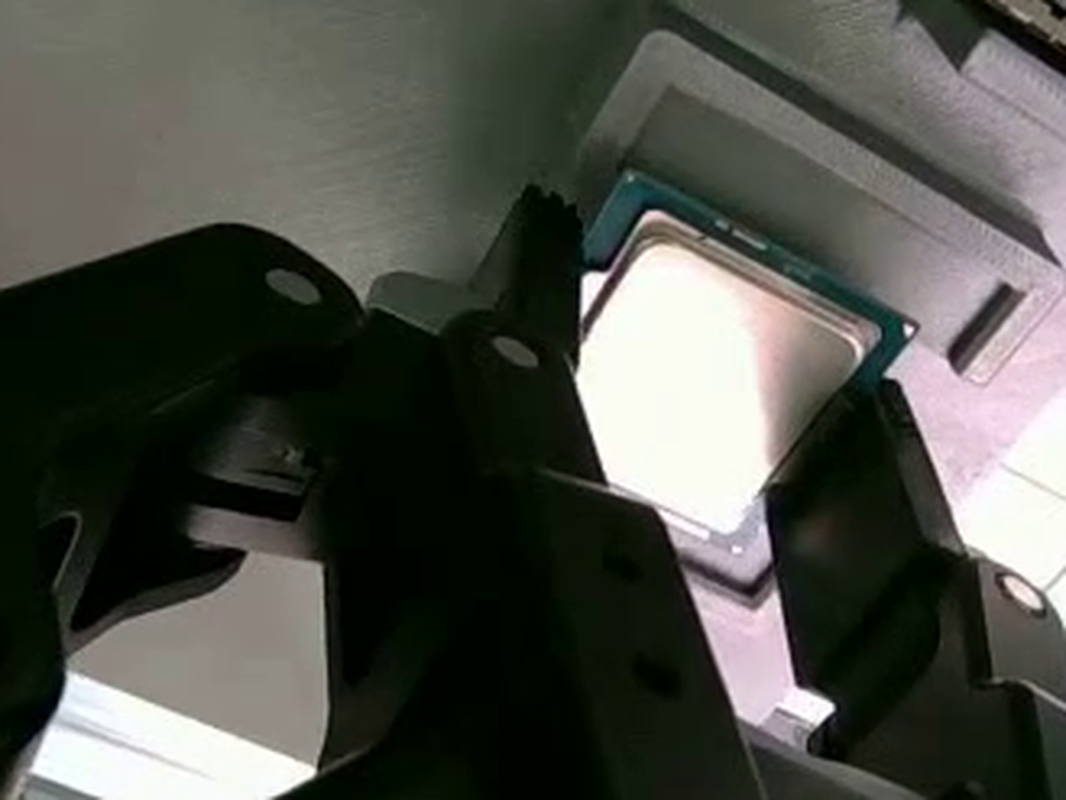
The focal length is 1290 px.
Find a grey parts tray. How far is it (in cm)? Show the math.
Pixel: (685, 105)
Edges: (591, 90), (1039, 324)
Apparent size = √((1039 − 591)² + (324 − 90)²) = 505 px
Physical size ≈ 6.0 cm
Distance from the camera = focal length × physical size ÷ apparent size = 1290 × 6.0 ÷ 505 = 15.3 cm
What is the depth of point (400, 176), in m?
0.156
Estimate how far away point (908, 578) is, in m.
0.130
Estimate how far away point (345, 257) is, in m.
0.162
